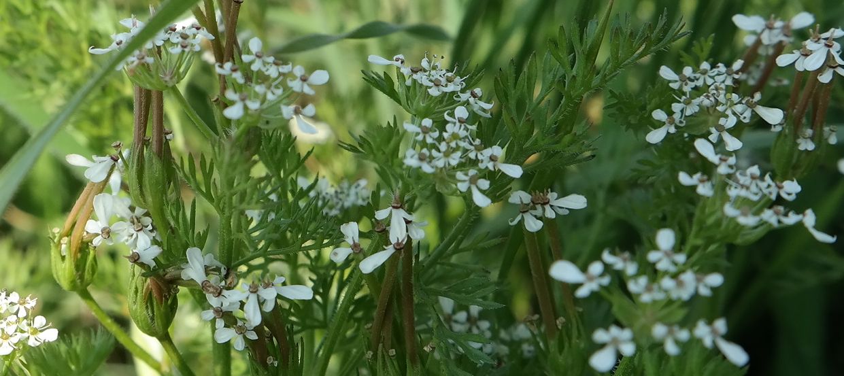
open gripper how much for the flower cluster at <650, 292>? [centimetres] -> 2.4 cm
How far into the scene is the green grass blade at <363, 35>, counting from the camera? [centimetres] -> 19.6 cm
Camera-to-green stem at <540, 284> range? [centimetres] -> 16.3 cm
